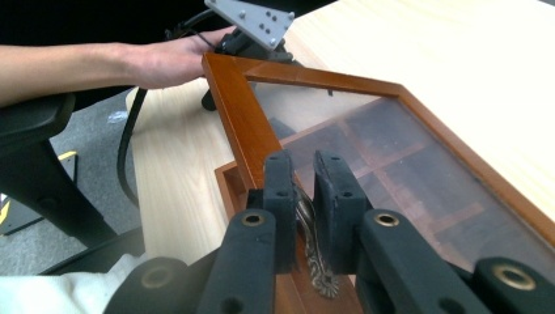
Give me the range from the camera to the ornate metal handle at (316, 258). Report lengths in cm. Its depth is about 9.5 centimetres.
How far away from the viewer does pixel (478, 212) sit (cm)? That's 20.9 centimetres.
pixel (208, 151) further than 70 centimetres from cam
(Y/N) N
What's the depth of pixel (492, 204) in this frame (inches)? The camera is 8.5 inches from pixel (492, 204).
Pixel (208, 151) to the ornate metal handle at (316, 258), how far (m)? Roughly 0.280 metres in a straight line.
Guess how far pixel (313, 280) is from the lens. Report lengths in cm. 9.2 centimetres from the camera.
